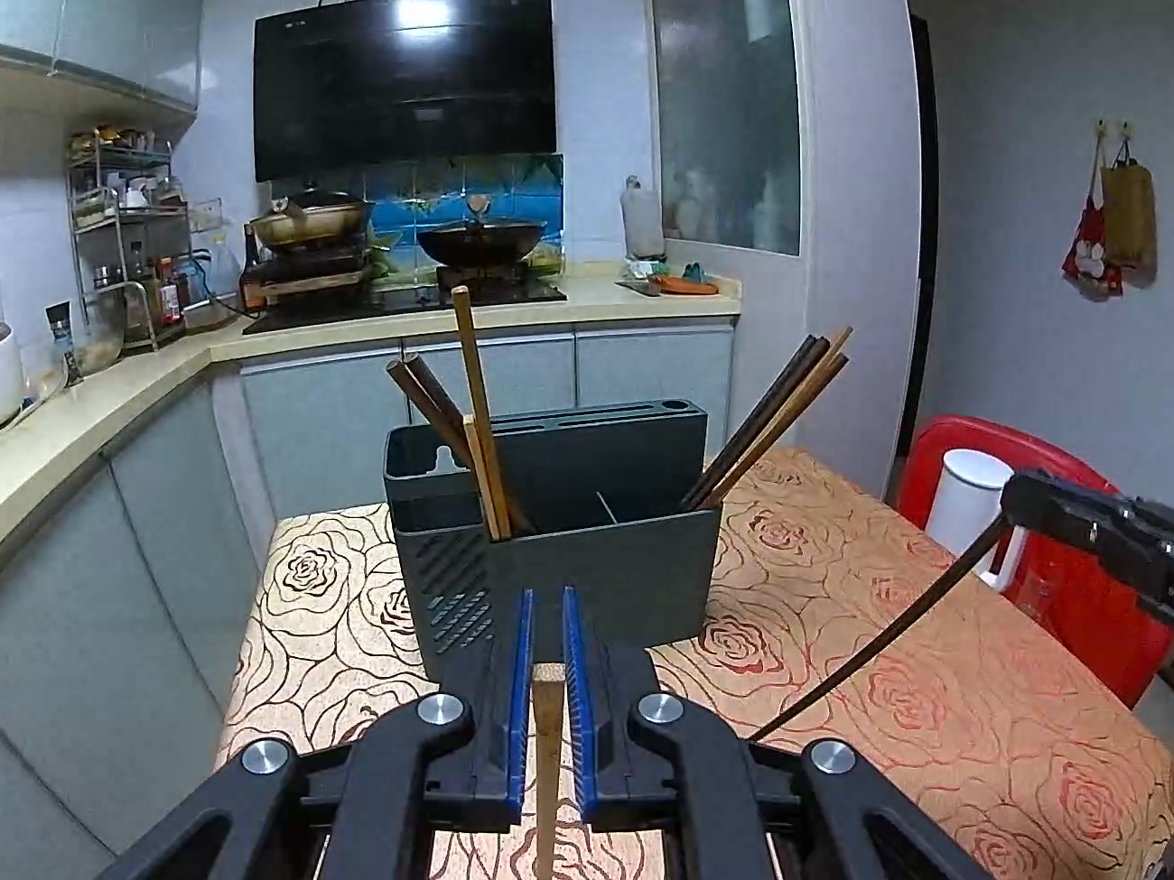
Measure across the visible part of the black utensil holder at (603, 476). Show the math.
Physical size ≈ 20.3 cm
Opposite edges: (398, 555), (719, 510)
Size in pixels = √((719 - 398)² + (555 - 510)²) = 324 px
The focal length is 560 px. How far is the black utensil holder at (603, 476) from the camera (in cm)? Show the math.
Depth = focal length × physical size / size in pixels = 560 × 20.3 / 324 = 35.1 cm
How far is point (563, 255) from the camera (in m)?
1.623
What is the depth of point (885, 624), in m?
0.380
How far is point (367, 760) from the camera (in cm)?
6.7
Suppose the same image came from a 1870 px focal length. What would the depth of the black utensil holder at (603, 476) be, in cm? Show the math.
Depth = focal length × physical size / size in pixels = 1870 × 20.3 / 324 = 117.2 cm
